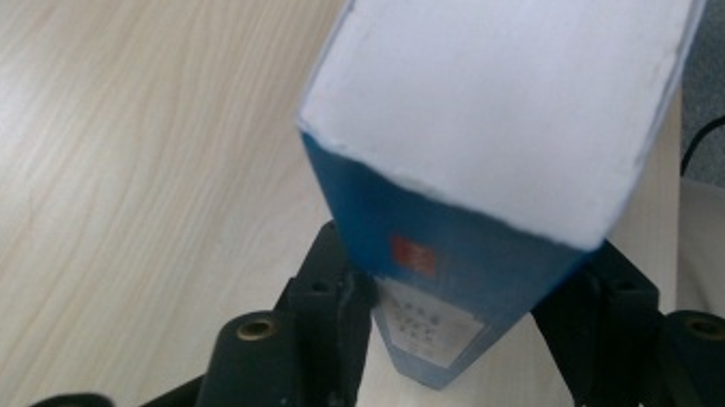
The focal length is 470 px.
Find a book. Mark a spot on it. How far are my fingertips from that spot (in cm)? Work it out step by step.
Where the fingertips would meet: pixel (449, 250), depth ≈ 11.4 cm
Book: pixel (493, 85), depth ≈ 5.0 cm
Forward = object depth − fingertip depth = 5.0 − 11.4 = -6.4 cm
Right of the fingertips ≈ 0.0 cm
Down from the fingertips ≈ -2.2 cm
Distance = √(forward² + right² + down²) = √((-6.4)² + 0.0² + (-2.2)²) = 6.8 cm
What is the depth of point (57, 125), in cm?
32.4
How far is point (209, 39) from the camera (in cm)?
35.5
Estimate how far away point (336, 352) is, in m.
0.076
